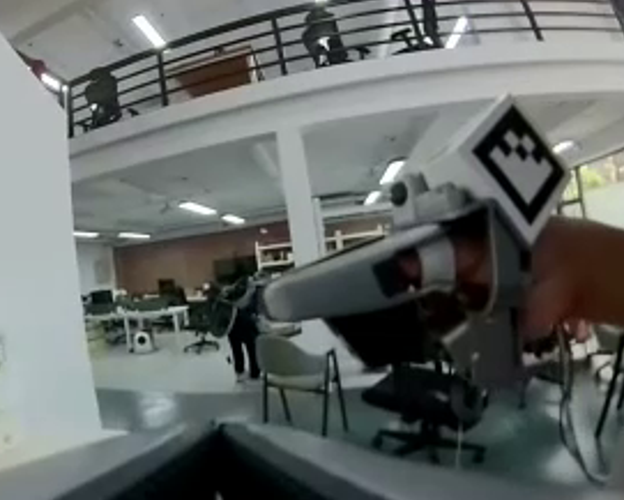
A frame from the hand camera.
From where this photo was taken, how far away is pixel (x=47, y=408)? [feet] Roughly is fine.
About 3 ft
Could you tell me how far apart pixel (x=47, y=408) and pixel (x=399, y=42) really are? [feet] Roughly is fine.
About 13 ft
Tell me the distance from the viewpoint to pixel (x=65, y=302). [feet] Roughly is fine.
About 4 ft
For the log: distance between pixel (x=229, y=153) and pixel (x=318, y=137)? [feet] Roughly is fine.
About 3 ft
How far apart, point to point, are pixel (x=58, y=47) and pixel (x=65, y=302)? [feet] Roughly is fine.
About 18 ft
